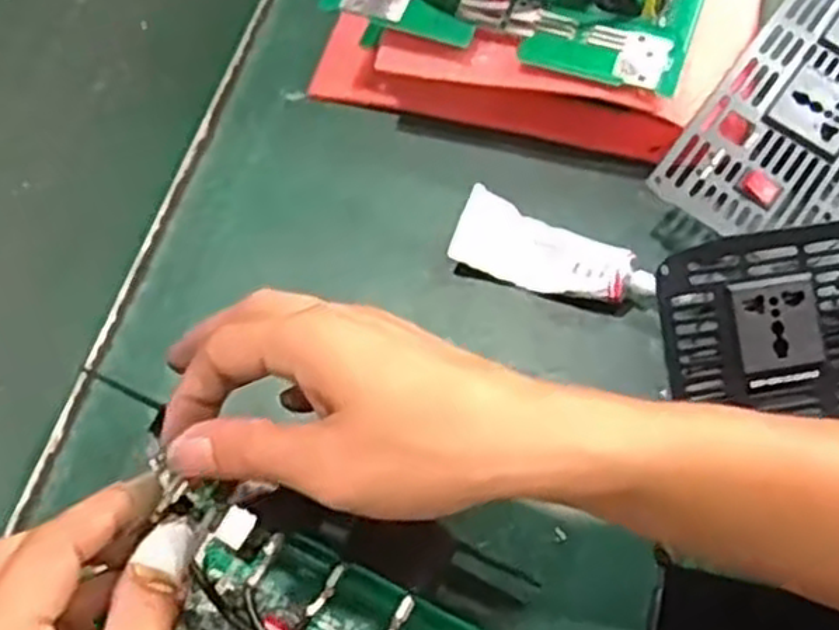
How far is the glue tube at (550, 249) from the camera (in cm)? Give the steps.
Opposite edges: (461, 212), (653, 298)
True size: about 10.5 cm
Apparent size = sqrt((653 - 461)^2 + (298 - 212)^2) = 210 px
Focal length: about 910 px
Distance = focal length * true size / apparent size = 910 * 10.5 / 210 = 45.5 cm
